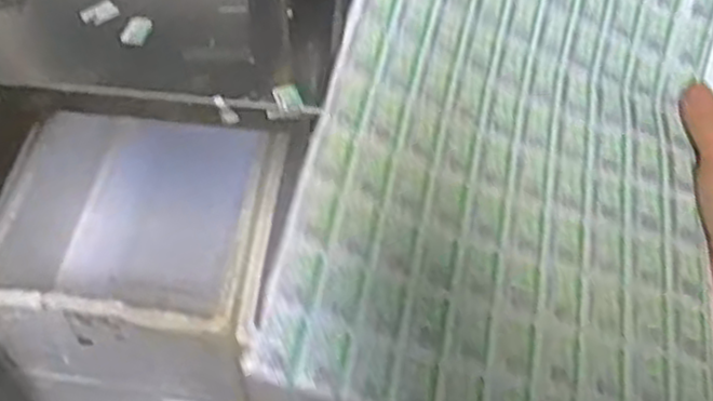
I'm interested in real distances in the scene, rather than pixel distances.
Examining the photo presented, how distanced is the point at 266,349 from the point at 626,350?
16.1cm

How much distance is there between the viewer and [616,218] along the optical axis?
39.7 cm

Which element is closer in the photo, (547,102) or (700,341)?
(700,341)

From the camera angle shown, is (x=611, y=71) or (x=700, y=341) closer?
(x=700, y=341)

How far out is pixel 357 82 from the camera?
0.374 m

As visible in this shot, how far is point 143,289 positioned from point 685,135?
792 mm

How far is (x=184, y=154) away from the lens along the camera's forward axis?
1164 millimetres

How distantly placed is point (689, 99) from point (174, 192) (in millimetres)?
857

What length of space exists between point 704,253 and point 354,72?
0.634 ft

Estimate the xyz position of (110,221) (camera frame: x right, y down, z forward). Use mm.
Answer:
(-362, 27, 1163)

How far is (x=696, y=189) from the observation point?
1.364 ft

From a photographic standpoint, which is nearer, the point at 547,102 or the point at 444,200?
the point at 444,200

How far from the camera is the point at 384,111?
374mm

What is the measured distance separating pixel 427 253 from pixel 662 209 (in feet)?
0.417

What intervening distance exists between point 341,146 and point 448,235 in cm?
6.4

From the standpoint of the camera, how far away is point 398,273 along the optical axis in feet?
1.168

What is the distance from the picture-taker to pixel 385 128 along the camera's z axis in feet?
1.226

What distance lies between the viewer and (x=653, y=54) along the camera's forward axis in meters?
0.449

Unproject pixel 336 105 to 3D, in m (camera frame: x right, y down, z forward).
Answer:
(-0.010, -0.045, 0.368)

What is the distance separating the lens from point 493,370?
13.86 inches

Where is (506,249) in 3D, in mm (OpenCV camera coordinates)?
(69, 21, 378)
